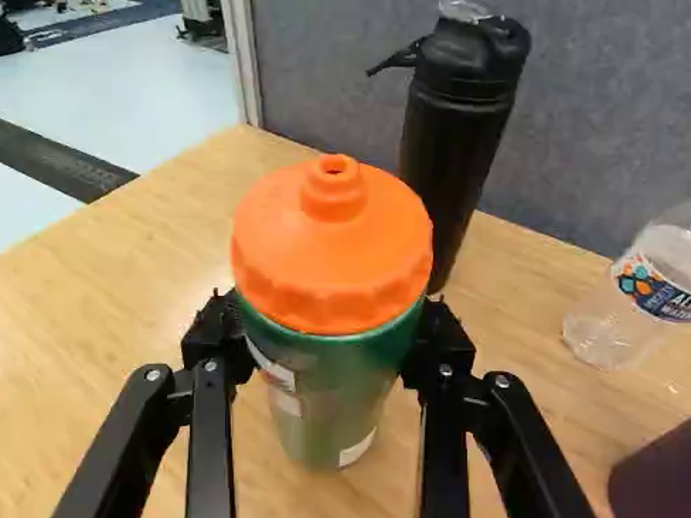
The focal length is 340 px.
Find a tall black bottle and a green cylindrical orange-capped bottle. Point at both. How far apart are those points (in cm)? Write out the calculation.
Tall black bottle: pixel (470, 61), depth: about 20.1 cm
Green cylindrical orange-capped bottle: pixel (332, 232), depth: about 9.7 cm
Gap across the image: about 13.1 cm
Depth gap = 20.1 - 9.7 = 10.4 cm
Total distance = sqrt(gap across the image^2 + depth gap^2) = sqrt(13.1^2 + 10.4^2) = 16.7 cm
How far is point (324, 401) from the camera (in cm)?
12.7
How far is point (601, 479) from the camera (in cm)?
24.1
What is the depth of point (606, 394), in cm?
28.4
